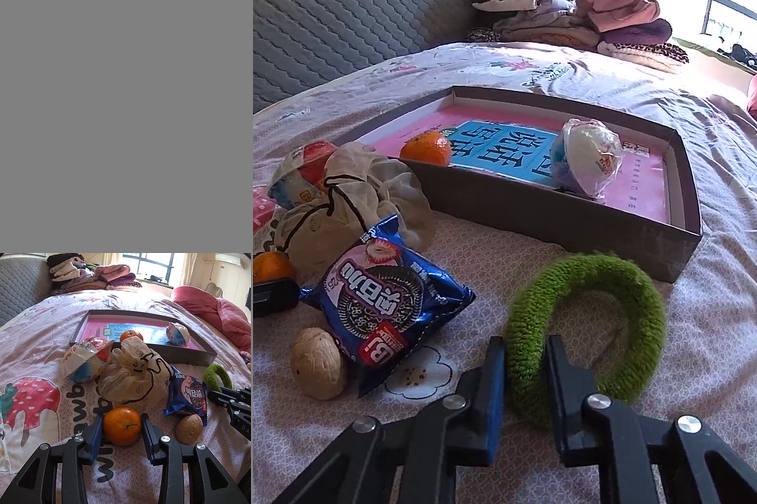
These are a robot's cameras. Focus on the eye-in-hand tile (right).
measured depth of the blue cookie packet at pixel (386,299) ... 12 cm
distance camera to the shallow dark box at pixel (559,214) ... 16 cm
the walnut at pixel (317,364) distance to camera ... 10 cm
range delta the surface at (318,187) minus the surface at (443,316) ... 6 cm
more distant: the wrapped toy egg at pixel (585,159) or the surface at (587,22) ... the surface at (587,22)
closest to lens, the surface at (366,137) or the surface at (727,251) ... the surface at (727,251)
nearest to cam (the surface at (560,415)|the surface at (372,326)) ... the surface at (560,415)
